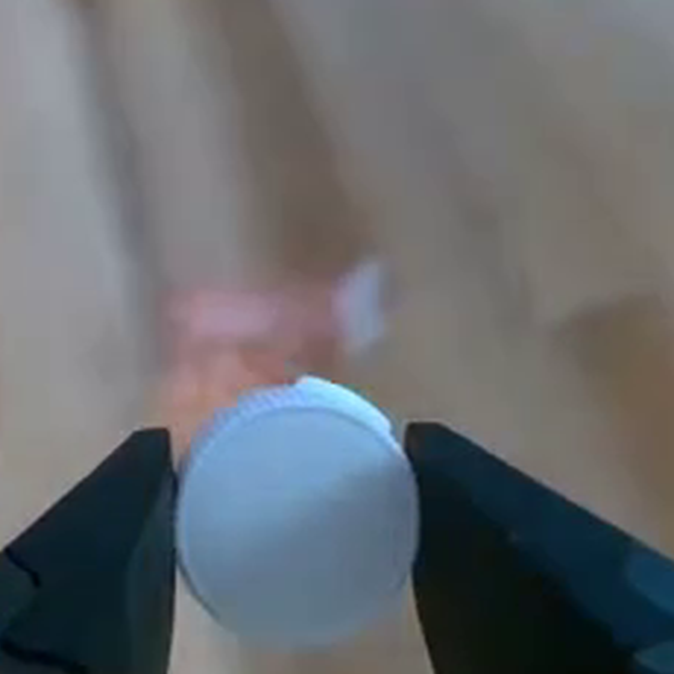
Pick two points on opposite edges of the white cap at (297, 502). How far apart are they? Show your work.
Real size ≈ 2.7 cm
Edge pixels: (297, 382), (297, 649)
Size in the image = 649 - 382 = 267 px
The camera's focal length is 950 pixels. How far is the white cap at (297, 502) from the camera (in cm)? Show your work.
Depth = focal length * real size / size in the image = 950 * 2.7 / 267 = 9.6 cm
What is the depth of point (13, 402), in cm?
31.7
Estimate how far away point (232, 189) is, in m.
0.35
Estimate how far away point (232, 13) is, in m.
0.39
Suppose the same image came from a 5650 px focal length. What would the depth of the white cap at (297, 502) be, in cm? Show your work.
Depth = focal length * real size / size in the image = 5650 * 2.7 / 267 = 57.1 cm
